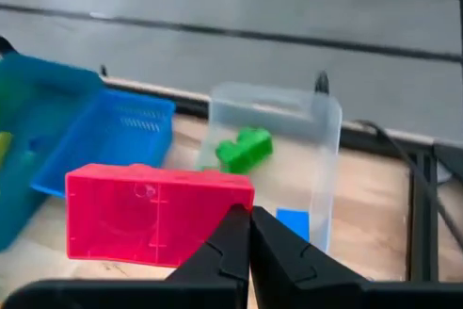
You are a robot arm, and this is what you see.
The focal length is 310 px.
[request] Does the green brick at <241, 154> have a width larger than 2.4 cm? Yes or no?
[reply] yes
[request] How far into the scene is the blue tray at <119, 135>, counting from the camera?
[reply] about 42.4 cm
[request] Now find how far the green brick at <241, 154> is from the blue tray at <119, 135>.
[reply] about 18.2 cm
